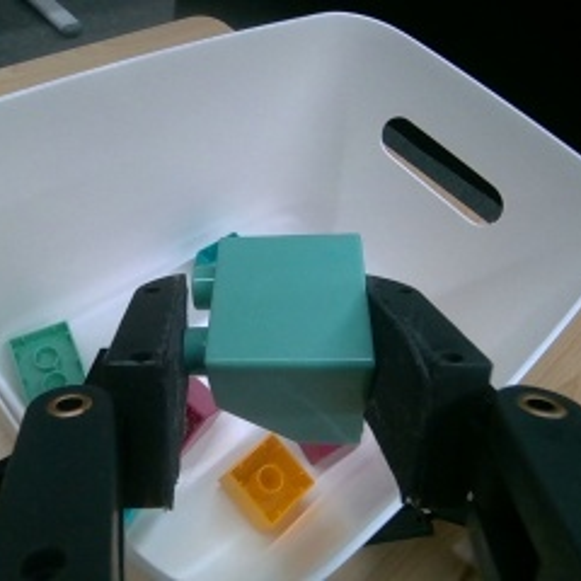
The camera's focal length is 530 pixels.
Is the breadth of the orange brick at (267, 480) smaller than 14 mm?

No.

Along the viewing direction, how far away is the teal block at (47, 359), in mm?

About 262 mm.

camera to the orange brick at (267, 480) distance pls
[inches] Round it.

About 10 in.

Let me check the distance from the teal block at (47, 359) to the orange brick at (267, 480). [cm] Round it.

About 12 cm.

